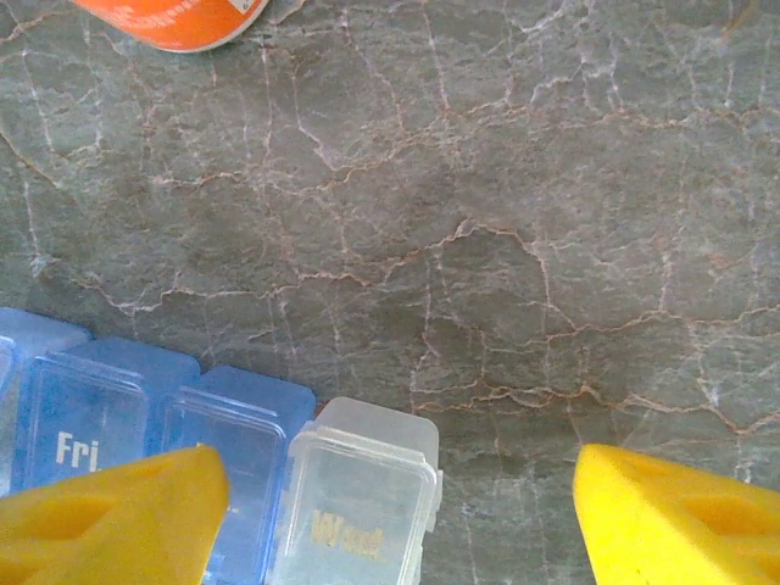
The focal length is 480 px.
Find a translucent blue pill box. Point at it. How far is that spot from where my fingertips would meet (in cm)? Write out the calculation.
Where the fingertips would meet: at (396, 467), depth ≈ 9.3 cm
Translucent blue pill box: at (90, 396), depth ≈ 9.7 cm
Forward = object depth - fingertip depth = 9.7 - 9.3 = 0.4 cm
Right of the fingertips ≈ -6.3 cm
Down from the fingertips ≈ -1.3 cm
Total distance = √(forward² + right² + down²) = √(0.4² + (-6.3)² + (-1.3)²) = 6.4 cm
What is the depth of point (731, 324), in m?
0.097
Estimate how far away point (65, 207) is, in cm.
11.4
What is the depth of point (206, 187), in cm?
10.8
